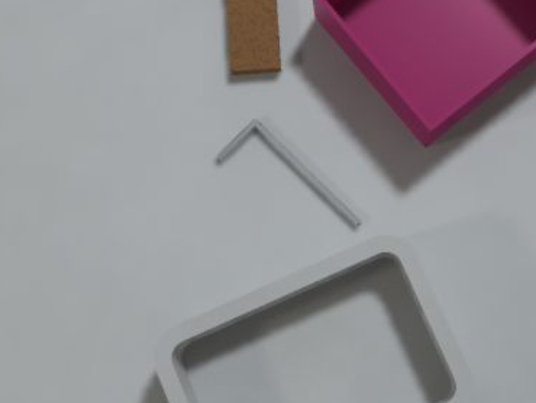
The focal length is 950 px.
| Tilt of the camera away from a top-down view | 11° |
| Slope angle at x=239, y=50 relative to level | 0° |
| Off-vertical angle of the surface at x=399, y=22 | 90° |
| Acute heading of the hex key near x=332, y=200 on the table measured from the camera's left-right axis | 45° |
